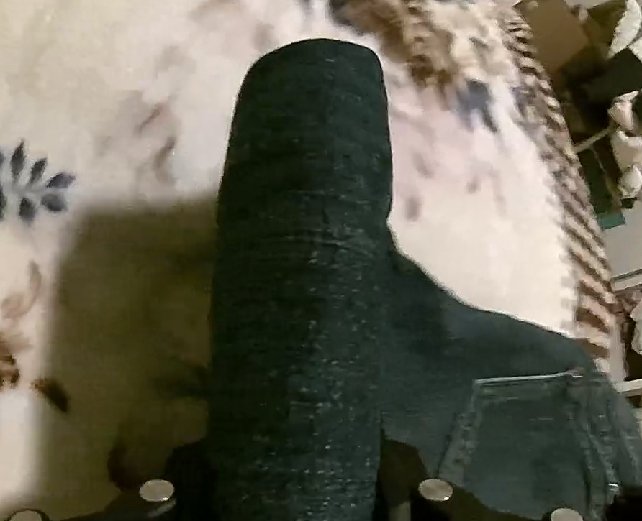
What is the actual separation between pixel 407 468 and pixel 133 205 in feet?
0.42

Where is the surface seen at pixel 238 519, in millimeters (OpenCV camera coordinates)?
(-15, 47, 70)

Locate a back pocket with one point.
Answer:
[526, 435]

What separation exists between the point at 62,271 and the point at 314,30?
185mm

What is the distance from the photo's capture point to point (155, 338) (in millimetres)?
151

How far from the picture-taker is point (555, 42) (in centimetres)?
150.0

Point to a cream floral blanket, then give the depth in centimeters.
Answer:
(37,19), 13.1 centimeters

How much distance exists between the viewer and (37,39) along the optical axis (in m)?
0.13

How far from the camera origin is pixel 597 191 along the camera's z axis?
183.3cm

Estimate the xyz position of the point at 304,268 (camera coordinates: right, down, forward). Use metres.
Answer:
(-0.003, 0.001, 0.082)

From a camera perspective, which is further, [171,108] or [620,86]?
[620,86]

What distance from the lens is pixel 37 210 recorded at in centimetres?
13.6

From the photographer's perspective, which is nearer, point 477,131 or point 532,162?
point 477,131

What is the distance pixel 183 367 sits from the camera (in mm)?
154

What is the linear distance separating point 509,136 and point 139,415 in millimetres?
355

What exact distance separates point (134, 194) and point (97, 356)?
0.201 ft

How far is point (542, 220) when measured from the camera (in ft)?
1.18

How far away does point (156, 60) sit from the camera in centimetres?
16.3

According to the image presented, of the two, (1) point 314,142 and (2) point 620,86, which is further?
(2) point 620,86
